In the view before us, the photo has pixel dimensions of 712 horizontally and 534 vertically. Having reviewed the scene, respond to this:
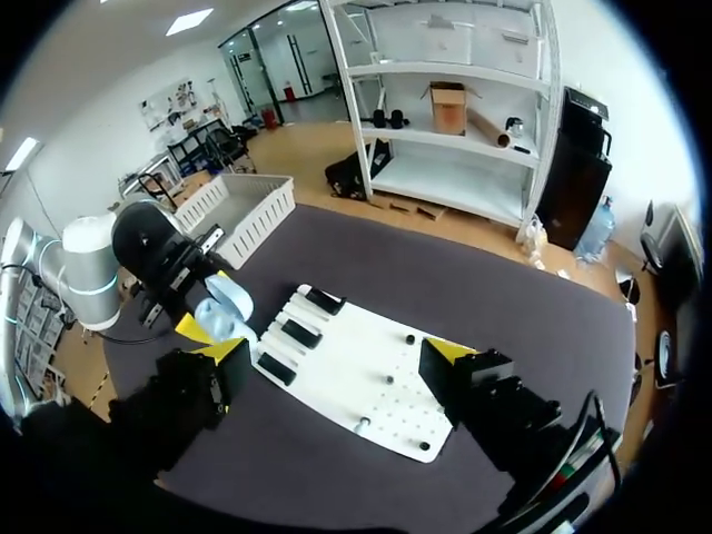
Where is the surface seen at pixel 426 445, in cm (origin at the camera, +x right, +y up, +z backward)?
(9.6, -21.3, -19.3)

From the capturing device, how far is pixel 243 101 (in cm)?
347.6

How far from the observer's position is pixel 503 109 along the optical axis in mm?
1016

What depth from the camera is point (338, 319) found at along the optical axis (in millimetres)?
334

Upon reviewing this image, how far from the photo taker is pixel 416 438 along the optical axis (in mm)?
206

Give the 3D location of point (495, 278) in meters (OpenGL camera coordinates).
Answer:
(0.249, -0.031, -0.324)

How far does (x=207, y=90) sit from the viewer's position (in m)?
2.84

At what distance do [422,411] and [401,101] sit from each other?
1800 millimetres

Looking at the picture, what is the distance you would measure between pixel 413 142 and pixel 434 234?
2.757ft

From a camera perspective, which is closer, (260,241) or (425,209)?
(260,241)

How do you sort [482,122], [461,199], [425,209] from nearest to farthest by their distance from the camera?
1. [482,122]
2. [461,199]
3. [425,209]

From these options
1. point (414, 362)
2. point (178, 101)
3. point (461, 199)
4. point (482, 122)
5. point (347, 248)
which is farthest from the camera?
point (178, 101)

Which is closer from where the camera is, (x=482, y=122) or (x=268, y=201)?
(x=268, y=201)

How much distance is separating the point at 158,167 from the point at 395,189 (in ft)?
10.40

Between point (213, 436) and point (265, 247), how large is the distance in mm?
383

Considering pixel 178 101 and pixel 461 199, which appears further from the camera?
pixel 178 101

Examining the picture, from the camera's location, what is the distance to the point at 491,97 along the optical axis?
1005 millimetres

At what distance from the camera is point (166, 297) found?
0.598 ft

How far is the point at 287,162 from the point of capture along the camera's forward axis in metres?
2.58

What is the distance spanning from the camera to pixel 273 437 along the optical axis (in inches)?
9.39

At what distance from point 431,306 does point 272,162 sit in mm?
2892

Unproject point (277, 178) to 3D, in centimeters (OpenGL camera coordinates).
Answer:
(-15.7, 19.7, -53.2)

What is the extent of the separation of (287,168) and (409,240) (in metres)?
2.40
